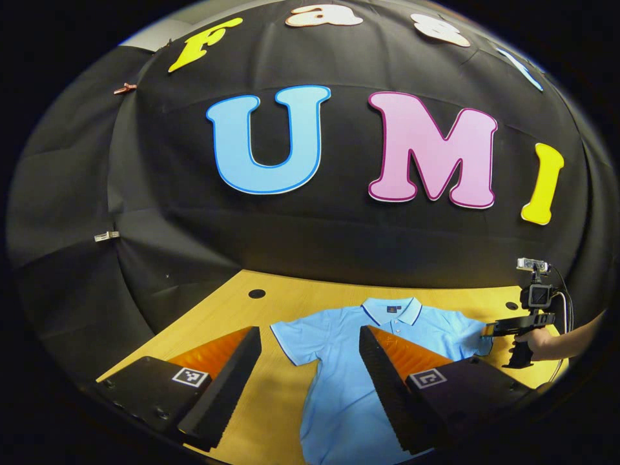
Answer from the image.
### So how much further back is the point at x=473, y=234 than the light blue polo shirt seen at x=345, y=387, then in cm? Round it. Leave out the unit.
17

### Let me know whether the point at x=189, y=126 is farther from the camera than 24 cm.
yes

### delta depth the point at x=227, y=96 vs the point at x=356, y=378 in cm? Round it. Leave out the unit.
13

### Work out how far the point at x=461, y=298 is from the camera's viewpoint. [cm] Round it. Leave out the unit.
50

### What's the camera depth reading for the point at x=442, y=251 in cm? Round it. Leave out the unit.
49

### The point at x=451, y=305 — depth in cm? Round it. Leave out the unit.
47

